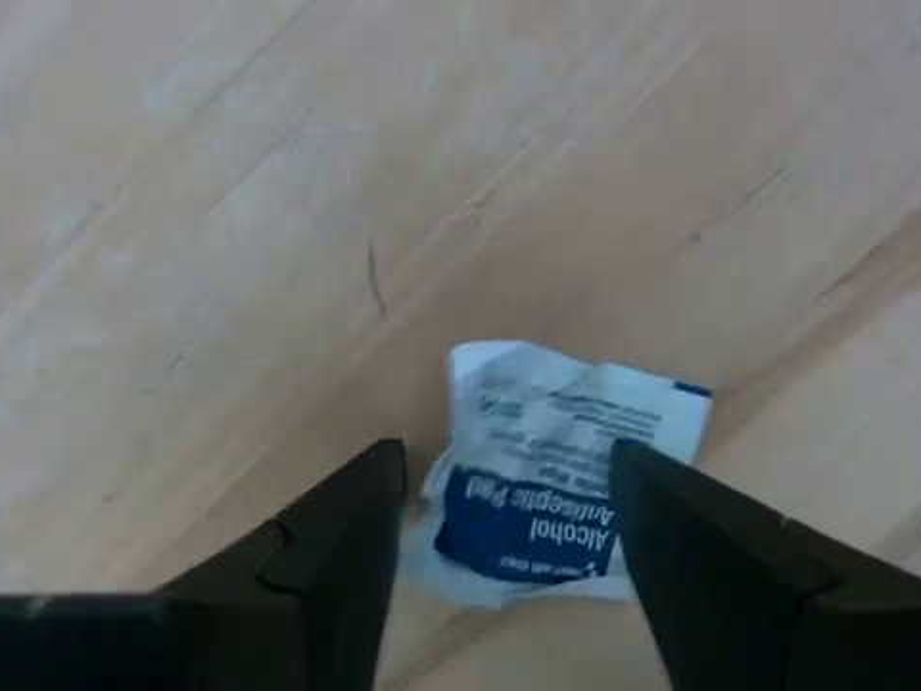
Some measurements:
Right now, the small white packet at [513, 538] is 0.013 meters from the gripper tips.
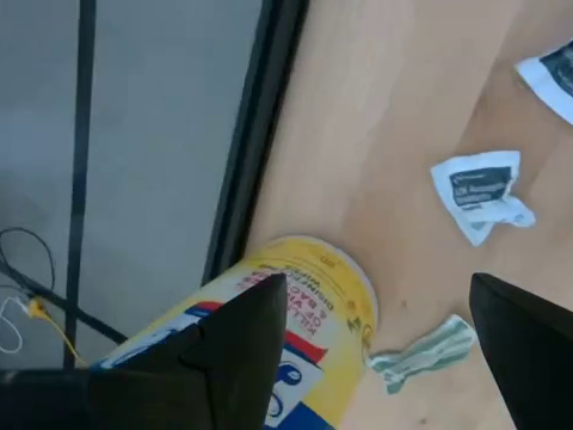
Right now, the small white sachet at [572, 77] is 0.156 meters from the gripper tips.
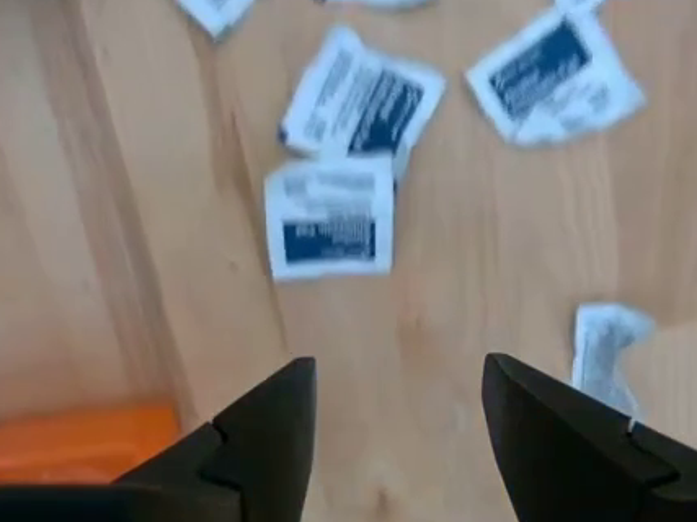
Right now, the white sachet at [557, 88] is 0.146 meters from the gripper tips.
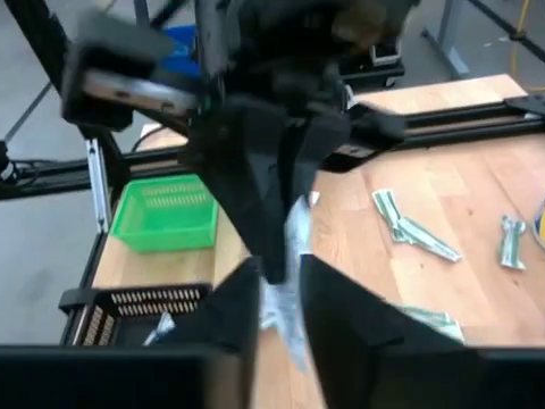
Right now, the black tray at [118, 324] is 0.429 meters from the gripper tips.
